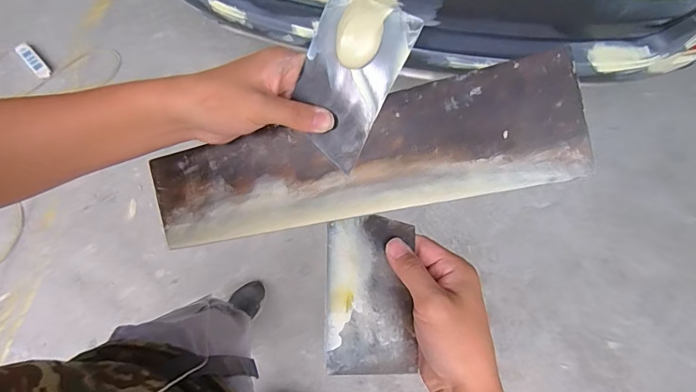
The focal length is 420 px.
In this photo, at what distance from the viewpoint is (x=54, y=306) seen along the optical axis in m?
1.35

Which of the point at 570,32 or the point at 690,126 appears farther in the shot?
the point at 690,126

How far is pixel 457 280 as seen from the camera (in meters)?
0.33

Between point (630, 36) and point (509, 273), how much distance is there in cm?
74.8

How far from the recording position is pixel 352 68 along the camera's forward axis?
328 millimetres

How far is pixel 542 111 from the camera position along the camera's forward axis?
291 mm

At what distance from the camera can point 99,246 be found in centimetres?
143.4

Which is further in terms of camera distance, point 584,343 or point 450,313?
point 584,343

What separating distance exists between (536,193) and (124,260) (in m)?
1.42

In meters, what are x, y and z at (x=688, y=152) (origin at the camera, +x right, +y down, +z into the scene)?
(1.227, -0.155, 1.527)

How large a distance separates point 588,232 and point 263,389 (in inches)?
46.27

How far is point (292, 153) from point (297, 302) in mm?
1086

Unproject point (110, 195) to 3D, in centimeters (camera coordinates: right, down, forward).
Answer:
(-82.9, -0.3, 147.8)

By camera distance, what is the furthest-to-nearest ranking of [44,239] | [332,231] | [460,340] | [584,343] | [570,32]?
[44,239], [584,343], [570,32], [332,231], [460,340]

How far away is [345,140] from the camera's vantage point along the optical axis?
340 mm

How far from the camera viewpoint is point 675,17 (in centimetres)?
93.9

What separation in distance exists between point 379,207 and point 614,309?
4.313 ft

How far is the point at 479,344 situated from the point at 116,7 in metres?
2.03

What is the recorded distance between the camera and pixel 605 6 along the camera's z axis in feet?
2.99

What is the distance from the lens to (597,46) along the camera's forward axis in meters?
1.03

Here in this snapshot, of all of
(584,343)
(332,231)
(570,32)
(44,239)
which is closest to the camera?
(332,231)

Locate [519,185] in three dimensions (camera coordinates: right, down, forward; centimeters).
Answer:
(12.1, -0.8, 30.0)

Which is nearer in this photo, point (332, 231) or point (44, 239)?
point (332, 231)
